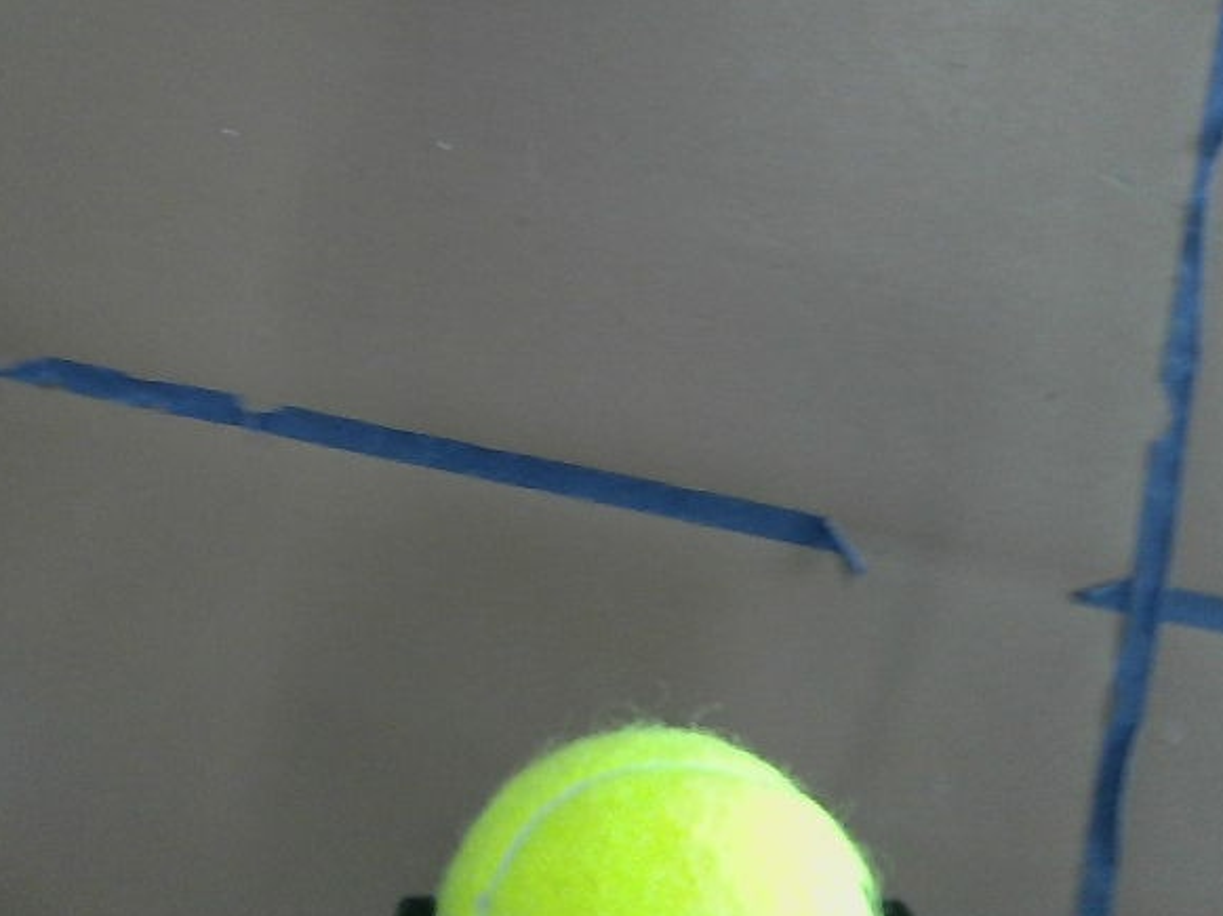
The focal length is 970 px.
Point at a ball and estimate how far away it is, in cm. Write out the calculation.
Location: (645, 824)
Opposite edges: (474, 824), (838, 824)
Apparent size = 838 - 474 = 364 px
Actual size ≈ 5.3 cm
Distance from the camera = focal length * actual size / apparent size = 970 * 5.3 / 364 = 14.1 cm
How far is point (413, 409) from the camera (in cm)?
34.2
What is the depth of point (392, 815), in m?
0.328
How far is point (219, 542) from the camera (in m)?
0.340
